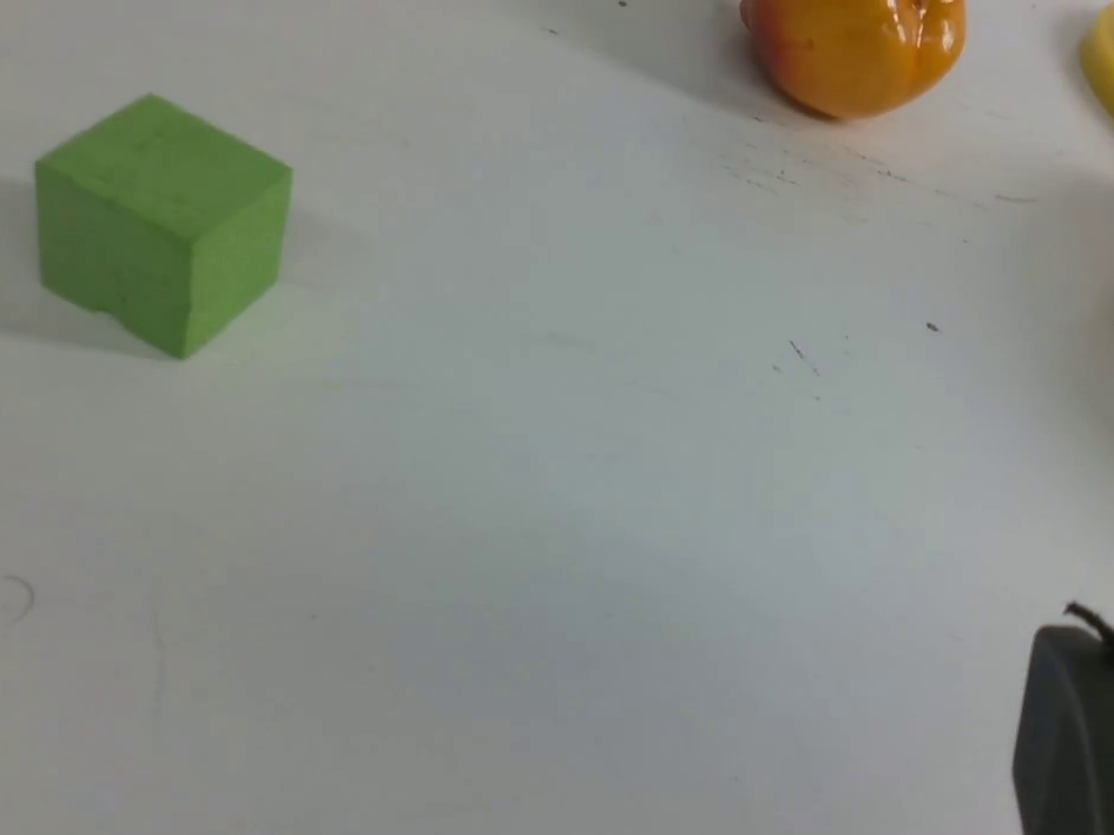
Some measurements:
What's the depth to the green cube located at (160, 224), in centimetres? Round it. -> 21 cm
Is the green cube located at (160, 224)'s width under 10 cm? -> Yes
